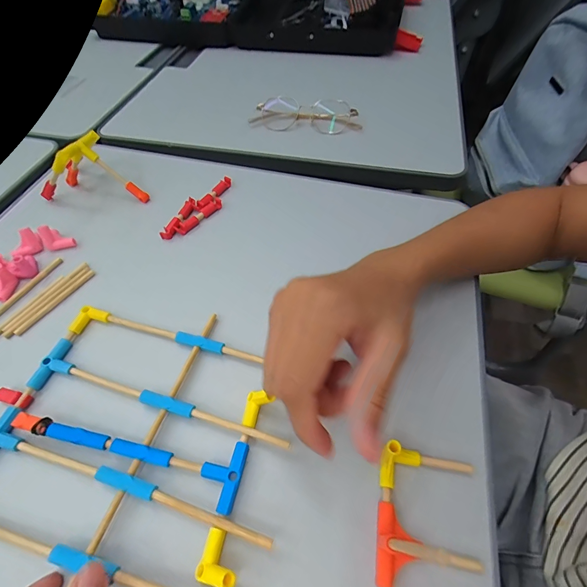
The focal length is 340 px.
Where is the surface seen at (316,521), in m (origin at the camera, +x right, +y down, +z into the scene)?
(0.014, 0.143, 0.212)

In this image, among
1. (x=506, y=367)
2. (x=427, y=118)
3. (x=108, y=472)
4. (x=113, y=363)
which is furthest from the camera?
(x=506, y=367)

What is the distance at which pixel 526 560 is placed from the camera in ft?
1.006

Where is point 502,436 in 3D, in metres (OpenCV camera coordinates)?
(0.222, 0.152, 0.358)

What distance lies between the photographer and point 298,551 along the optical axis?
202 millimetres

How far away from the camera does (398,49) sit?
0.612m

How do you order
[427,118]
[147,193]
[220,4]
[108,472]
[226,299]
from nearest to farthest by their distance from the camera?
[108,472]
[226,299]
[147,193]
[427,118]
[220,4]

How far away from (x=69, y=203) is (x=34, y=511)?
0.307 meters

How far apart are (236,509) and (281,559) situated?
3.8cm

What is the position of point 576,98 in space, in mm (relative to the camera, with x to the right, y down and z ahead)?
(421, -289, 503)

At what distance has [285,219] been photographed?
15.26 inches

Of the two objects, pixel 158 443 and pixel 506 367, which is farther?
pixel 506 367

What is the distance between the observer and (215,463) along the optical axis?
226 mm

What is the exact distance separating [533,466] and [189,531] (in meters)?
0.336

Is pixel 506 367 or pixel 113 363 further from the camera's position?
pixel 506 367

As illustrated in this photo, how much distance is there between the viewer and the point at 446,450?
233 mm

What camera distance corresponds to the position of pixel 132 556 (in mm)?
201

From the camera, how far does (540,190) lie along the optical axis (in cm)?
30.6

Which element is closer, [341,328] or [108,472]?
[341,328]

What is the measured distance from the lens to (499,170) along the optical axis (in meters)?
0.617

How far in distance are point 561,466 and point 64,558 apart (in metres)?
0.427

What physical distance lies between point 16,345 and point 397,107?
652mm

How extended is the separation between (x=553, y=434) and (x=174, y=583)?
0.374m
